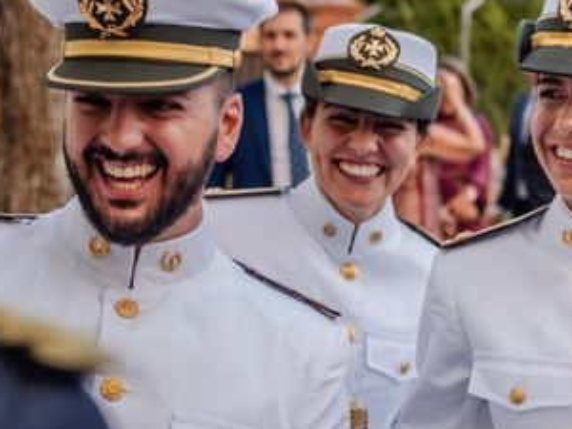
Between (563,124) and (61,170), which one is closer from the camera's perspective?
(563,124)

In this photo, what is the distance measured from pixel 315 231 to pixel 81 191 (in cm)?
155

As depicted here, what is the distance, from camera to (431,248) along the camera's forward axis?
497 cm

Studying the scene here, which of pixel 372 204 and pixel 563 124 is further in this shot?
pixel 372 204

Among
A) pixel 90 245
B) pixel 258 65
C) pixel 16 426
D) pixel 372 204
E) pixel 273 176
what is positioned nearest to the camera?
pixel 16 426

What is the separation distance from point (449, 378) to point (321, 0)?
535 inches

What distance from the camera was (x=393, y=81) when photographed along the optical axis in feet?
15.4

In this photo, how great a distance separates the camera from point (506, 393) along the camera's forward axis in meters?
3.80

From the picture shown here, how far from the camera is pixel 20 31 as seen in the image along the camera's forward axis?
7.57 metres

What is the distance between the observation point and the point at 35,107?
302 inches

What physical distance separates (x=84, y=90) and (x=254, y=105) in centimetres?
390

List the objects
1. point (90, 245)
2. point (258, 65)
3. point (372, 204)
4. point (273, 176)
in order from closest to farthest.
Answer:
point (90, 245), point (372, 204), point (273, 176), point (258, 65)

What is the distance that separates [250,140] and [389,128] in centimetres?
243

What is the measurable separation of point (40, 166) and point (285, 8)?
131cm

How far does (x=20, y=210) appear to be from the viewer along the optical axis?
301 inches

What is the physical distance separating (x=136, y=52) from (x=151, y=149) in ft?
0.70

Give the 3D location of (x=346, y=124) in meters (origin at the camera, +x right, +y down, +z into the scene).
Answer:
(0.16, -0.24, 4.70)

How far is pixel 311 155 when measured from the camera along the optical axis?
496cm

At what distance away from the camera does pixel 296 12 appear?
7.66 metres

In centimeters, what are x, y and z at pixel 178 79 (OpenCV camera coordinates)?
(-21, -26, 335)

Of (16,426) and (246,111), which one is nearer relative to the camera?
(16,426)

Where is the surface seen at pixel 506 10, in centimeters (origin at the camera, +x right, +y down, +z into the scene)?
(528, -490, 4164)

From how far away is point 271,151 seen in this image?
7099mm
